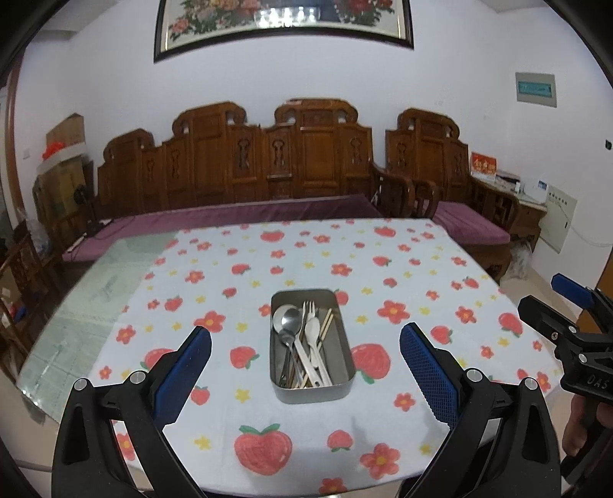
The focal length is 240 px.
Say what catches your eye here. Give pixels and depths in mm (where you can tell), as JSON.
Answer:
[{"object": "carved wooden bench", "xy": [306, 161], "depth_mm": 1373}, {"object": "metal tray", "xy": [342, 346]}, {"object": "tablecloth", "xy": [402, 276], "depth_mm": 571}, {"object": "white spoon", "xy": [312, 333], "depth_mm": 389}, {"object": "steel spoon", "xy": [289, 321], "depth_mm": 416}]

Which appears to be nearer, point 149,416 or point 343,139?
point 149,416

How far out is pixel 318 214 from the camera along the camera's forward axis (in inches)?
46.75

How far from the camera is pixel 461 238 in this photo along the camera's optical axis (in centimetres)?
98.1

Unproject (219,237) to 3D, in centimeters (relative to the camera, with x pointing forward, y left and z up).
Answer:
(76.5, 29.6, 7.8)

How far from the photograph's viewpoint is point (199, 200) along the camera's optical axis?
4.612 ft

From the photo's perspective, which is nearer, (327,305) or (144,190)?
(327,305)

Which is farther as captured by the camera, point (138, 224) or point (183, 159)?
point (183, 159)

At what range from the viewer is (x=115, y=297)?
0.498 metres

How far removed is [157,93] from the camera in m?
1.089

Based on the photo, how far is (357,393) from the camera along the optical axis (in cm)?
32.0

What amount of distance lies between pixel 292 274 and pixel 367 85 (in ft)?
4.564

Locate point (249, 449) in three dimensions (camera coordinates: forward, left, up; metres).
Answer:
(0.240, 0.078, -0.261)

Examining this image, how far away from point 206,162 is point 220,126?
0.836 ft

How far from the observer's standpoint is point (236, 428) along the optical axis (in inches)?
10.56

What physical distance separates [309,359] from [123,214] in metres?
1.808

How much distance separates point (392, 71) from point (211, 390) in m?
1.838

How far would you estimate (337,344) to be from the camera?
40.4cm
